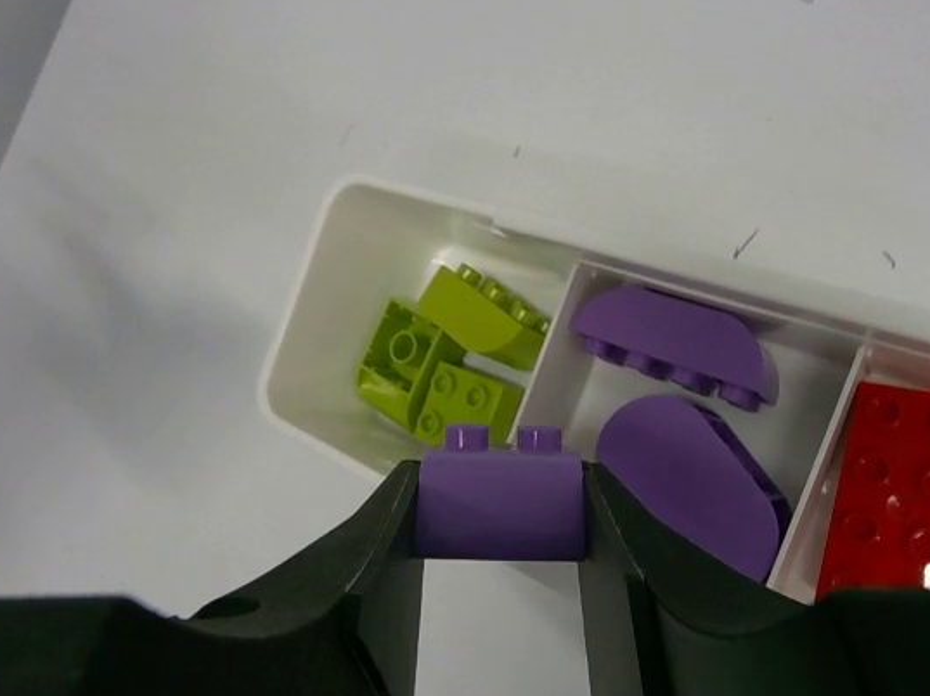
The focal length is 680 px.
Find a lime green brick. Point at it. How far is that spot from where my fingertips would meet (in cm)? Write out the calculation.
Where the fingertips would meet: pixel (502, 478), depth ~ 14.9 cm
Lime green brick: pixel (492, 322), depth ~ 23.9 cm
Ahead = object depth - fingertip depth = 23.9 - 14.9 = 9.0 cm
Right of the fingertips ~ -0.5 cm
Down from the fingertips ~ -4.1 cm
Distance = sqrt(ahead**2 + right**2 + down**2) = sqrt(9.0**2 + (-0.5)**2 + (-4.1)**2) = 9.9 cm
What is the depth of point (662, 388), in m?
0.235
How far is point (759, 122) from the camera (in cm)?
23.7
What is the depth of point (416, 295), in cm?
29.4
